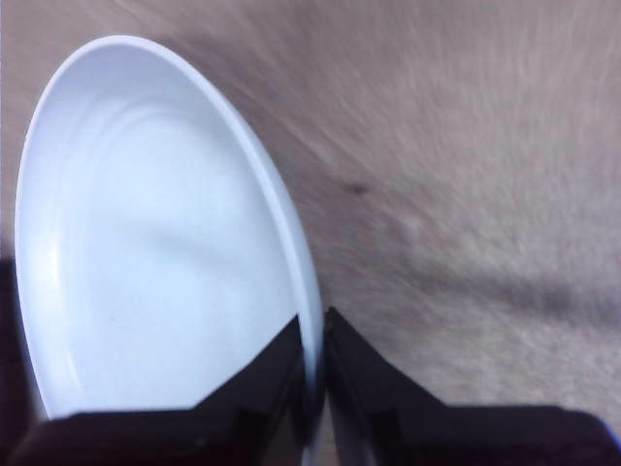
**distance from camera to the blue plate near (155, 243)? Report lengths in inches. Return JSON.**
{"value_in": 7.5}

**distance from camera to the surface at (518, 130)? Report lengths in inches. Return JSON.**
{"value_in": 5.5}

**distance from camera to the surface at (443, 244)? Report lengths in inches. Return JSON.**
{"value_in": 6.1}

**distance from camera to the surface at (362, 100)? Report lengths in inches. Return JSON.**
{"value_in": 6.4}

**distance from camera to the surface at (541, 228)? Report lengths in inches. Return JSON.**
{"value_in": 5.5}

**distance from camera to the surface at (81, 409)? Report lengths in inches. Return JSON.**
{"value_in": 8.1}

